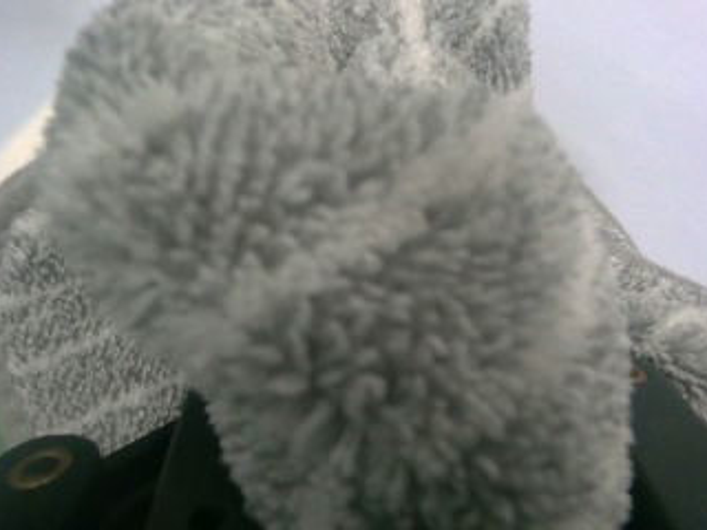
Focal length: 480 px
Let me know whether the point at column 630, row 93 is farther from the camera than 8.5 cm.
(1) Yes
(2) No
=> (1)
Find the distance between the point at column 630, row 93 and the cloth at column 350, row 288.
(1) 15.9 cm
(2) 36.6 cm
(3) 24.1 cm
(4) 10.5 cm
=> (1)
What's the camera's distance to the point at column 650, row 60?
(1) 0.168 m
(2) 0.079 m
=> (1)
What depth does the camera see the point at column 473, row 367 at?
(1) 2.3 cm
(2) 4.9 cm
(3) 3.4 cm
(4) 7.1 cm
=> (2)
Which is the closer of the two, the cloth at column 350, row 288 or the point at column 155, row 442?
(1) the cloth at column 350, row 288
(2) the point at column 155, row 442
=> (1)
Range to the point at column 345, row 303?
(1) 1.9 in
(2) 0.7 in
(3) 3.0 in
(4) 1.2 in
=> (1)
